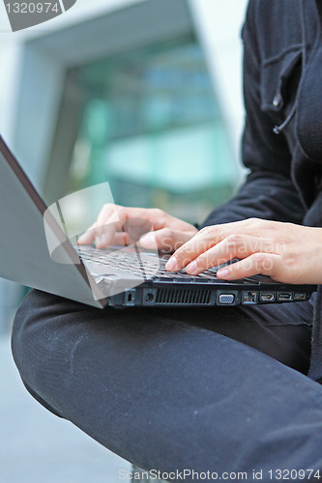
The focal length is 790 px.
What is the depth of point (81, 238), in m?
1.075
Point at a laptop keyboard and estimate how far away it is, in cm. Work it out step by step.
Pixel: (140, 264)
Endpoints: (76, 250), (213, 278)
Apparent span = sqrt((213 - 76)**2 + (278 - 250)**2) = 140 px
True span ~ 16.0 cm
Depth = focal length * true span / apparent span = 790 * 16.0 / 140 = 90.3 cm
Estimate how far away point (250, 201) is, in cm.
119.6
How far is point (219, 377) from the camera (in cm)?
75.1
